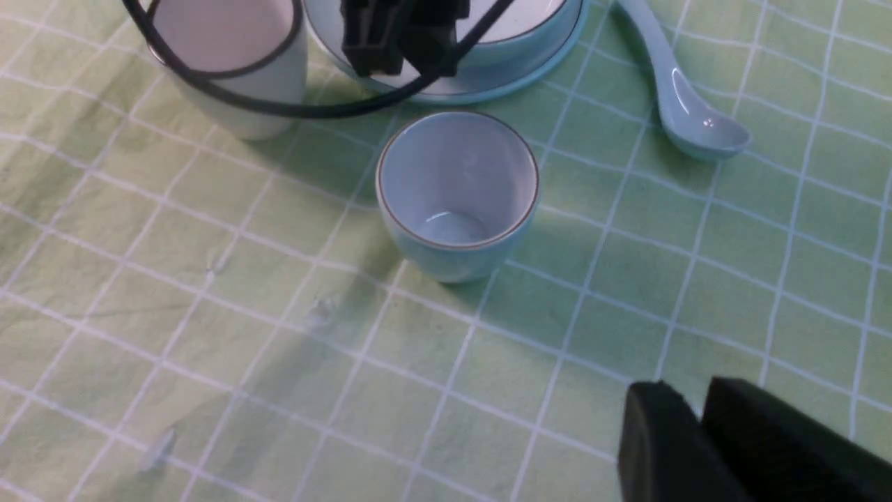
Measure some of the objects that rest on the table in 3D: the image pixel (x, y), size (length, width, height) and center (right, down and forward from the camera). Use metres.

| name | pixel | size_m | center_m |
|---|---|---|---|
| light blue cup | [457, 192] | [0.072, 0.070, 0.075] | [0.005, -0.017, 0.317] |

